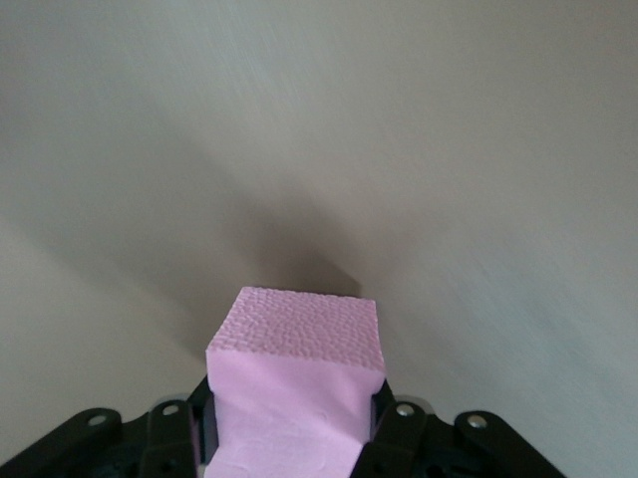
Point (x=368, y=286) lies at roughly 7 in from the camera.
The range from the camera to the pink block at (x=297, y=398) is 5 in.
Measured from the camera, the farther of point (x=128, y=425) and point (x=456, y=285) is point (x=456, y=285).
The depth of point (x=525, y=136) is 7 in.
